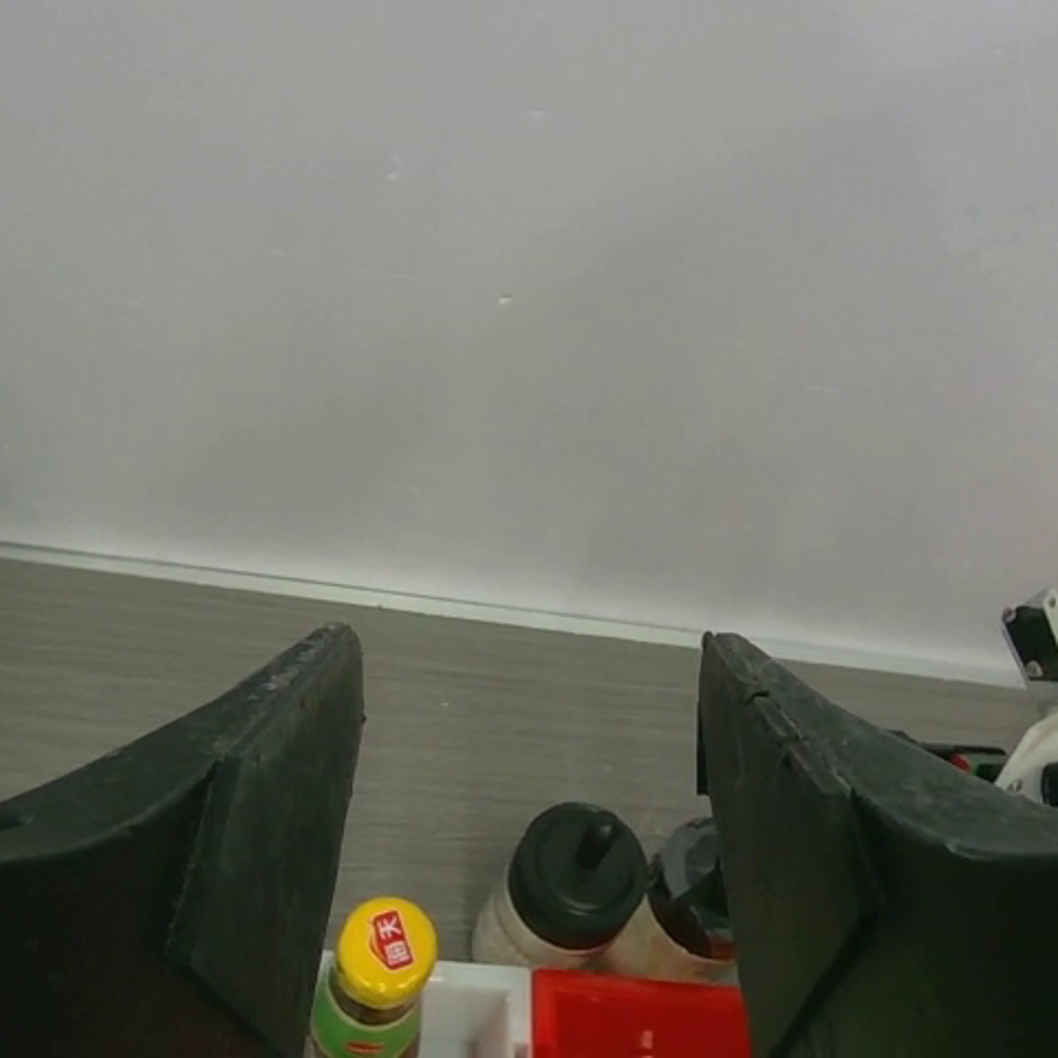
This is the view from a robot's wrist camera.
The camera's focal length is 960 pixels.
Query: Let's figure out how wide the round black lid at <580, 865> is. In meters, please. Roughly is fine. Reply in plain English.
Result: Approximately 0.06 m.
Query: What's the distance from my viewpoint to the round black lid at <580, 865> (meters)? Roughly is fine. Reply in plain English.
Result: About 0.43 m.
